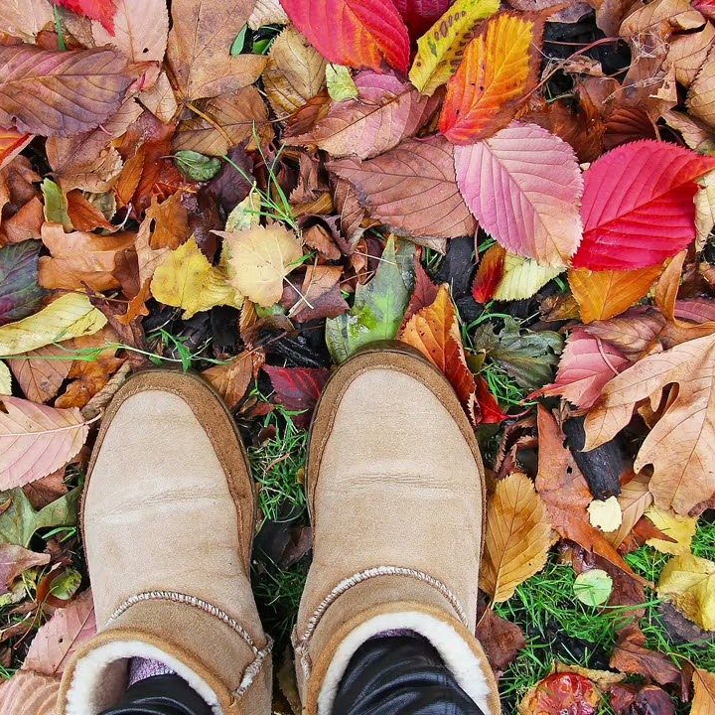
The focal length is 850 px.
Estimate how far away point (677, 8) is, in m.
0.479
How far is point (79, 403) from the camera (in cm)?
53.1
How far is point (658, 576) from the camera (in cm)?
52.7
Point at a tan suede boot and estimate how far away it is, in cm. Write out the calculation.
Position in the image: (392, 523)
Edges: (339, 714), (395, 348)
Span in the image = sqrt((395 - 339)^2 + (714 - 348)^2) = 370 px
True span ≈ 21.8 cm
Distance = focal length * true span / span in the image = 850 * 21.8 / 370 = 50.1 cm
